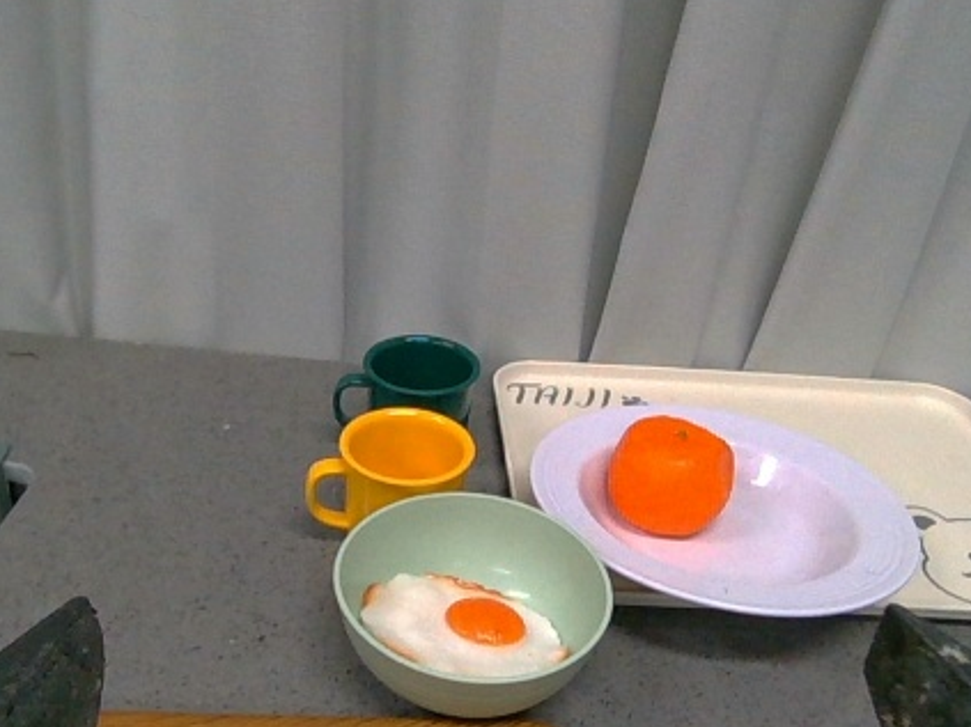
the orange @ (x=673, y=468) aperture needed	71mm
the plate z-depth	572mm
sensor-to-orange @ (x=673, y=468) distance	536mm
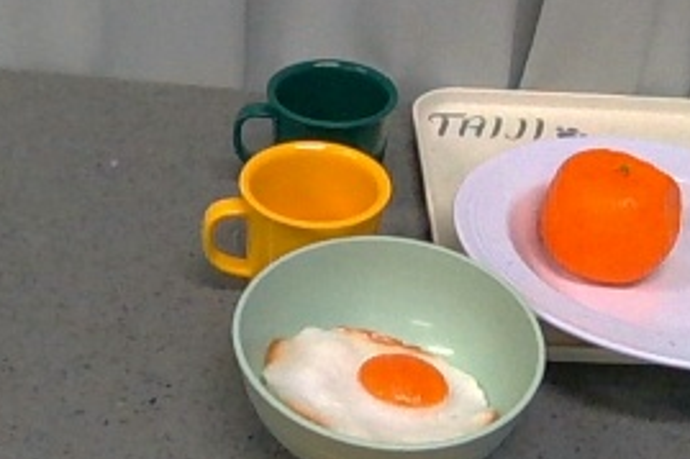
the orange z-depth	537mm
